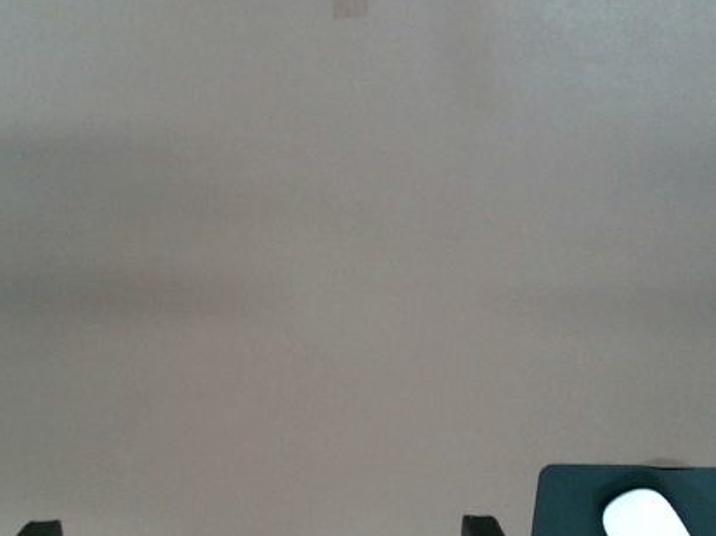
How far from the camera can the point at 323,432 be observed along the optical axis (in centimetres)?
53.8

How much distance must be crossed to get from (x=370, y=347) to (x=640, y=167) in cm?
23.4

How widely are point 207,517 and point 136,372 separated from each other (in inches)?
5.68

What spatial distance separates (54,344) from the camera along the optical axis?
0.502 m

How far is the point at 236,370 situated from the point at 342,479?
130 millimetres

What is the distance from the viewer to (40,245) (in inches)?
18.87

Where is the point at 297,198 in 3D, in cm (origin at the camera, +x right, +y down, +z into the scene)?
(-4.4, -5.0, 48.2)

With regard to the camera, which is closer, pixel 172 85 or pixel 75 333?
pixel 172 85

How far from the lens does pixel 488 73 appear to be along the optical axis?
0.465 meters

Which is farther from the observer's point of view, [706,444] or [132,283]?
[706,444]

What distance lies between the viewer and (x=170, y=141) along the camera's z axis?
464 mm

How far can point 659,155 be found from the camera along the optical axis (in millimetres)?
489

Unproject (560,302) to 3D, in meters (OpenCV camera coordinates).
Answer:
(0.152, 0.026, 0.518)

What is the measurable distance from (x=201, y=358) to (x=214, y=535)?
0.165 meters

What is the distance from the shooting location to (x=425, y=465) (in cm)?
55.3

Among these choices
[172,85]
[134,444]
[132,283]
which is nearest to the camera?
[172,85]

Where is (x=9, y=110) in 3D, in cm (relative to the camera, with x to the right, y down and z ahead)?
(-24.3, -11.0, 45.1)

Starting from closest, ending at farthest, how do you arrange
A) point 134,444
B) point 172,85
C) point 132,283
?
point 172,85 → point 132,283 → point 134,444

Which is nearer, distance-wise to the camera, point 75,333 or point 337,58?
point 337,58

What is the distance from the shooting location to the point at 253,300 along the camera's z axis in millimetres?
502

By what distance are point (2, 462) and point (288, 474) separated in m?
0.237

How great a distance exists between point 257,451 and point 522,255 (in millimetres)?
260

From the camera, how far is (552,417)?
1.792 ft
